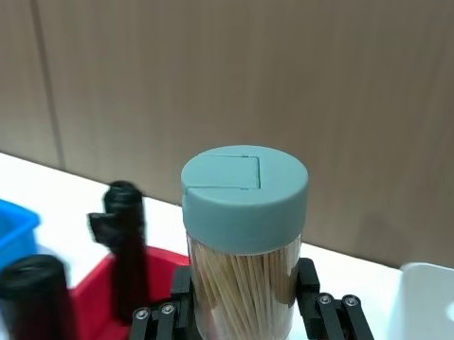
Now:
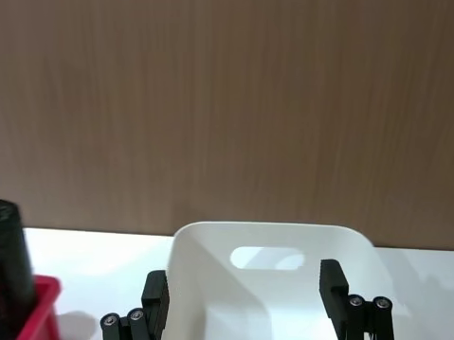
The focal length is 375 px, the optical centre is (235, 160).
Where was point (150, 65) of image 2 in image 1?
[385, 83]
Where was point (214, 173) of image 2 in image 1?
[424, 205]
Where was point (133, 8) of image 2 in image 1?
[384, 22]
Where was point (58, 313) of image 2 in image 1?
hidden
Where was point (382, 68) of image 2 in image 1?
out of view
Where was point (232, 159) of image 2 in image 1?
[450, 195]
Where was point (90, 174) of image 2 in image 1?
hidden
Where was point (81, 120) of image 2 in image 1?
[296, 127]
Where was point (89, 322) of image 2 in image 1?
hidden
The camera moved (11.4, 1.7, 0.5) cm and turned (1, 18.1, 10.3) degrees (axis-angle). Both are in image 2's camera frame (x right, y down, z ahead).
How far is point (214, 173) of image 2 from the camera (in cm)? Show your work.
Same point in image 1: (424, 205)
Lens distortion: small
Without the rotation = (424, 205) rotated by (-1, -18.1, -10.3) degrees = (298, 186)
Shift in x = 298 - 214 = 84 px
Pixels from centre = 298 - 235 = 63 px
Depth = (focal length * move right - pixels from centre * move ahead) / shift = (375 * 11.4 - 63 * 0.5) / 84 = (4275 - 31.5) / 84 = 4243.5 / 84 = 50.5 cm
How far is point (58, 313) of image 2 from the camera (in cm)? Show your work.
Same point in image 1: hidden, so can't triangulate
Estimated depth ≈ 41.4 cm
